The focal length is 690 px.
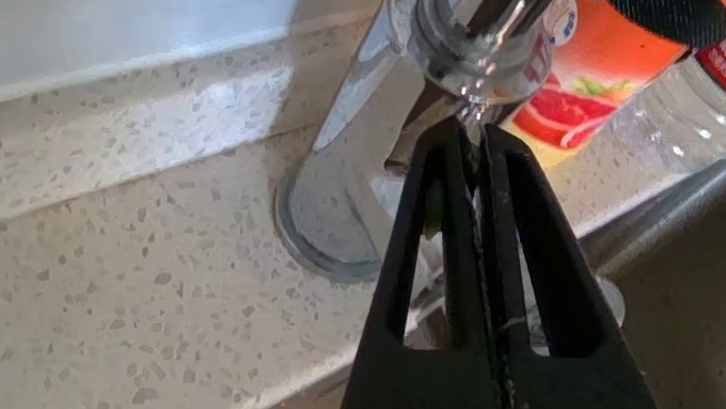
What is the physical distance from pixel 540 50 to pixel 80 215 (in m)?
0.152

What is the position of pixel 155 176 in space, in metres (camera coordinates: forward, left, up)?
(0.240, 0.070, 0.010)

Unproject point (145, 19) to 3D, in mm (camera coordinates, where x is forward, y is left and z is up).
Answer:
(191, 59, 51)

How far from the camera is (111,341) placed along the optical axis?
8.44 inches

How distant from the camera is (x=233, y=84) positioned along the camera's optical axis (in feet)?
0.722

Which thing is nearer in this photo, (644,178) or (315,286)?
(315,286)

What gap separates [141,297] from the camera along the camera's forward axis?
22.3 cm

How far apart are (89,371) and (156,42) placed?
9.8 cm

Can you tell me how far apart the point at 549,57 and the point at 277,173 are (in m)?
0.118

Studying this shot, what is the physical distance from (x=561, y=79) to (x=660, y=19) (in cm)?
4.3

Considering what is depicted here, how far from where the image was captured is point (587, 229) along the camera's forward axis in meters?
0.296

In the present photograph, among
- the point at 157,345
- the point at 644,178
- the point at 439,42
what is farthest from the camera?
the point at 644,178

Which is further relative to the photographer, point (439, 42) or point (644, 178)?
point (644, 178)

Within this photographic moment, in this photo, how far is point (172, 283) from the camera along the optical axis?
22.7 cm

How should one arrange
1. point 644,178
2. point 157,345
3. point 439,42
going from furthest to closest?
point 644,178 → point 157,345 → point 439,42

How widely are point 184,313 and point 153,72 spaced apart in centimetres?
7.6

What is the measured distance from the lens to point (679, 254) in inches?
16.57

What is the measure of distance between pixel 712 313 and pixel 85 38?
1.281ft

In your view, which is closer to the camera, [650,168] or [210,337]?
[210,337]

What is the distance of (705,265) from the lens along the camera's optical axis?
410mm

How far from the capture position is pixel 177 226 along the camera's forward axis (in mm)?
236

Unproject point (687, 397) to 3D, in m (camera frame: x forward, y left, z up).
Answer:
(0.459, -0.221, -0.131)

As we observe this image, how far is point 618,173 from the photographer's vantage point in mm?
311
